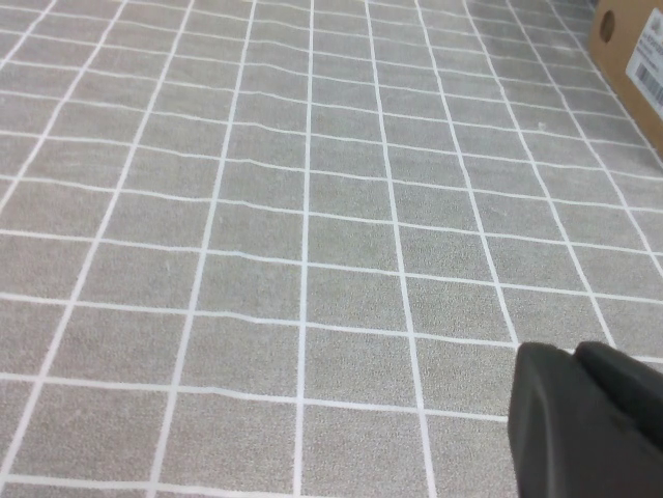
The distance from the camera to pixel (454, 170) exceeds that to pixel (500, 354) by 10.3 cm.
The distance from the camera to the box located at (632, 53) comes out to 47.5 cm.
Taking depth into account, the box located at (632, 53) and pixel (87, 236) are 41.3 cm apart.
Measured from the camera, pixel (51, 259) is 27.8 cm away.
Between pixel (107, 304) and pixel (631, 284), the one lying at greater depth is pixel (631, 284).
